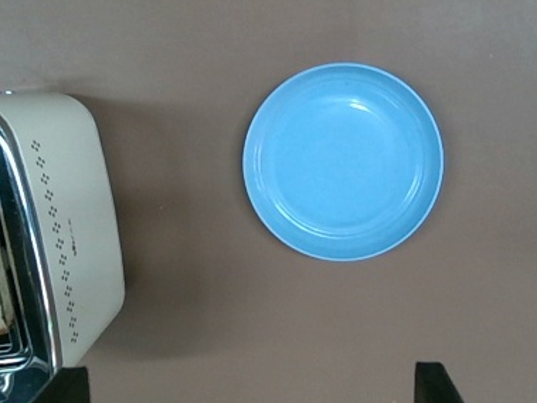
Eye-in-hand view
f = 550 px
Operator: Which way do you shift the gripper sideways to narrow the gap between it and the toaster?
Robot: Left
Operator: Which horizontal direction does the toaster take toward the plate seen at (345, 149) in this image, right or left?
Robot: Right
